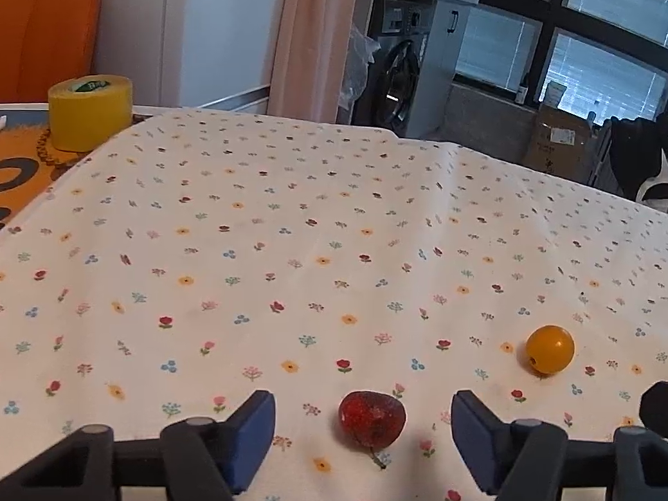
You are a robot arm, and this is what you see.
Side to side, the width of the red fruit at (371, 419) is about 2.5 cm.
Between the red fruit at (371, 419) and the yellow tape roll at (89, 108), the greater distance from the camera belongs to the yellow tape roll.
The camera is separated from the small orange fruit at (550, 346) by 22.9 cm.
